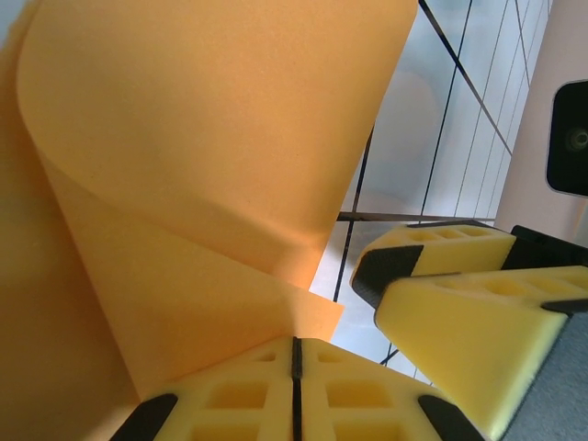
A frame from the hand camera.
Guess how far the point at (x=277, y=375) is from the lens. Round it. 7cm, roughly.
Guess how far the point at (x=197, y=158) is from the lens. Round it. 8cm, roughly.
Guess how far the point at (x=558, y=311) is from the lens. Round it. 8cm, roughly.
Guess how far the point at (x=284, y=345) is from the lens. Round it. 8cm, roughly.
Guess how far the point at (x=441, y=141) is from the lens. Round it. 24cm, roughly.
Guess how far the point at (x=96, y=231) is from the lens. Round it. 7cm, roughly.
